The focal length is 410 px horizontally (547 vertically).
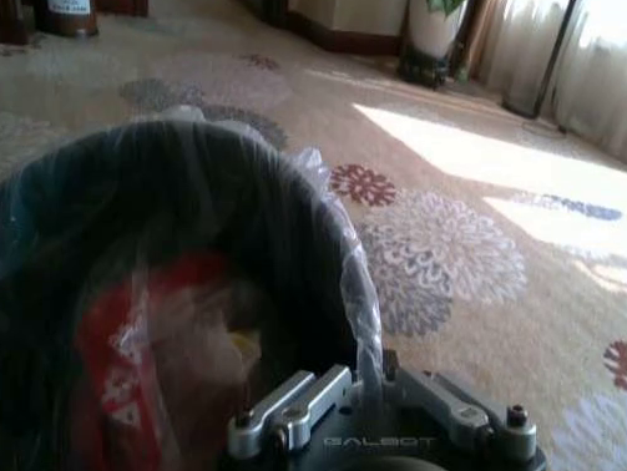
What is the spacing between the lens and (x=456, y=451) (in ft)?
0.397

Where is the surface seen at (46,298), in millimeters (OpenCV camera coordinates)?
(-137, 24, 220)

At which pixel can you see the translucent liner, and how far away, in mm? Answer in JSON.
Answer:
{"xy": [348, 257], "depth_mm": 193}

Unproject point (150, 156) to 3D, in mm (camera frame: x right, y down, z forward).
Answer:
(-86, -31, 221)

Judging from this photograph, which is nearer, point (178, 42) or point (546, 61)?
point (178, 42)

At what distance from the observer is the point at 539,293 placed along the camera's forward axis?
0.955m

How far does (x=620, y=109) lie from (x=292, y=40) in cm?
181.8

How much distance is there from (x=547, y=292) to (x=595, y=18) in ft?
5.699

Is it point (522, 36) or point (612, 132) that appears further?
point (522, 36)

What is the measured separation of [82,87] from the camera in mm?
1375

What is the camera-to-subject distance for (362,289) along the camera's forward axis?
0.185m

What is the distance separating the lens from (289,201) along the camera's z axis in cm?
21.2

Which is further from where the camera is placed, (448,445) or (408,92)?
(408,92)

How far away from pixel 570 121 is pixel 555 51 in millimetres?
311

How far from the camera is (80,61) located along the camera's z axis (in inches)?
60.83

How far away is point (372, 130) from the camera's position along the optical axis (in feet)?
5.202

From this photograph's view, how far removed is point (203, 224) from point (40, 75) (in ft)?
4.859

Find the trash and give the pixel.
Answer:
[148,338]

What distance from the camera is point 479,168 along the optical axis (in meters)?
1.493
